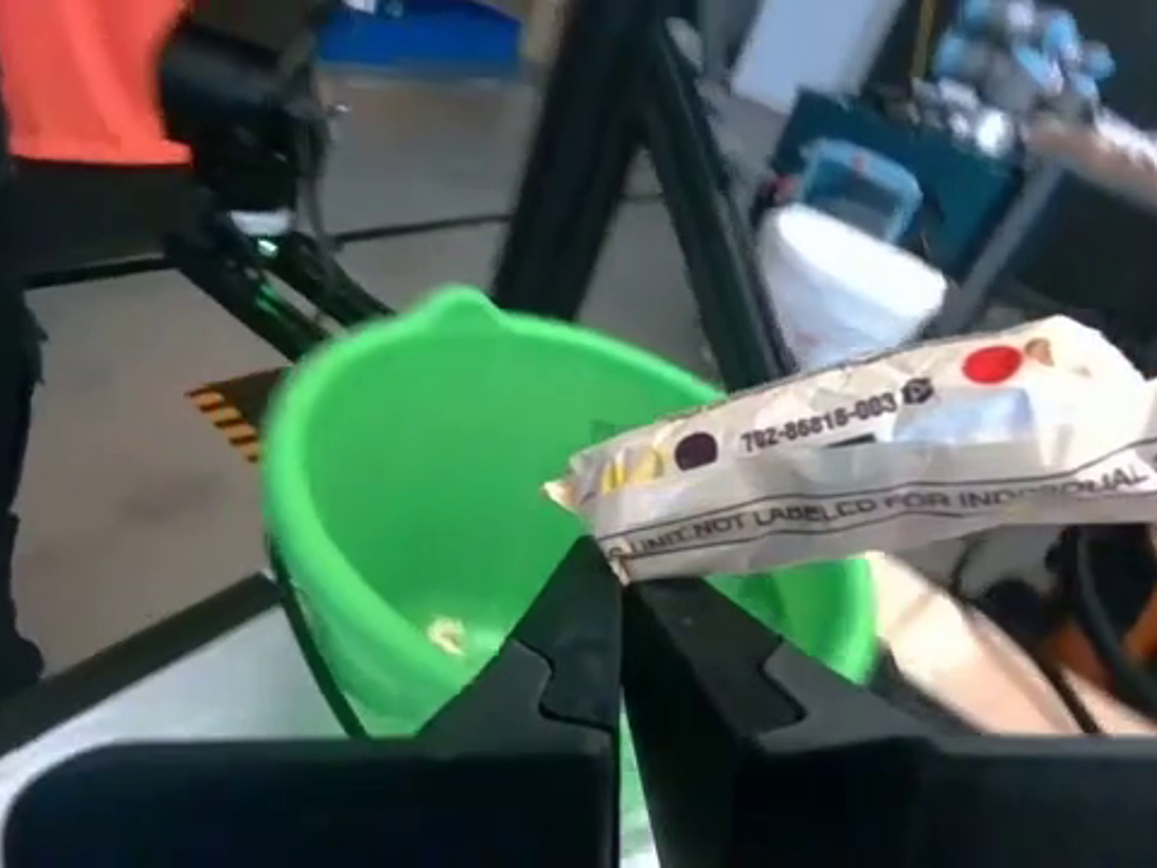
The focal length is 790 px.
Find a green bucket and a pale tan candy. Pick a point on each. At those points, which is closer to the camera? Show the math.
Green bucket: at (490, 483), depth ~ 28.9 cm
Pale tan candy: at (888, 459), depth ~ 8.5 cm
Depths: 8.5 < 28.9
Closer: pale tan candy
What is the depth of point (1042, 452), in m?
0.082
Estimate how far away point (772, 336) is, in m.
0.285
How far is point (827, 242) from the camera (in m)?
1.858
